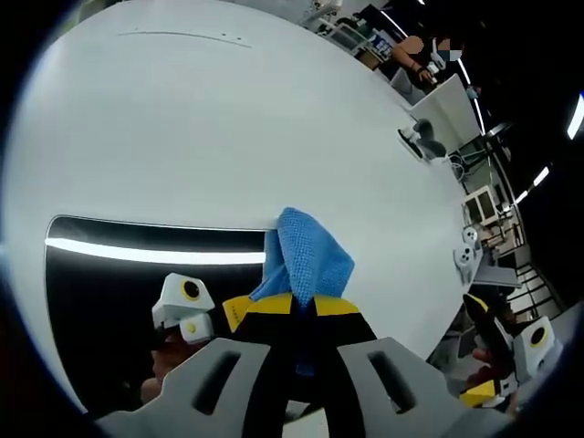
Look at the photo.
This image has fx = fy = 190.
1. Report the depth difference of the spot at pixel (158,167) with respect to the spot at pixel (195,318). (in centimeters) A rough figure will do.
2 centimetres
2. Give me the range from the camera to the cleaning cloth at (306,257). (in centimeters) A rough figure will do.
13 centimetres
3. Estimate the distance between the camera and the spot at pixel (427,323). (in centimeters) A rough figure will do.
23 centimetres
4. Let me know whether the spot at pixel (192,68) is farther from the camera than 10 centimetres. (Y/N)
Y
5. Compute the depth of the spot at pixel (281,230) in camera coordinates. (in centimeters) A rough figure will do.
14 centimetres
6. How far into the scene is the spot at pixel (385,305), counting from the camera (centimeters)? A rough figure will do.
19 centimetres
